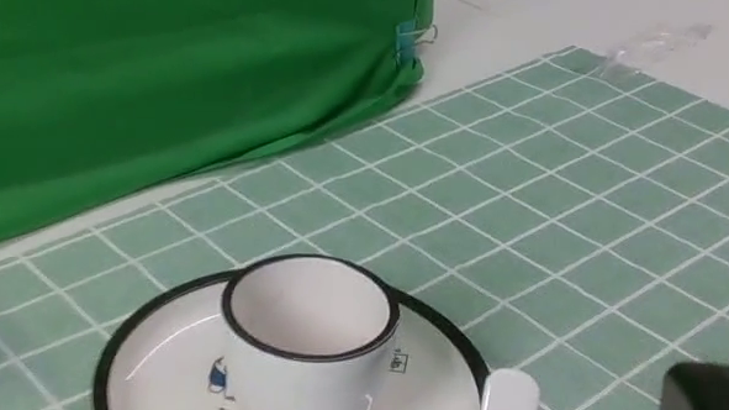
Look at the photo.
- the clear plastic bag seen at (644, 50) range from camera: 37.7 inches
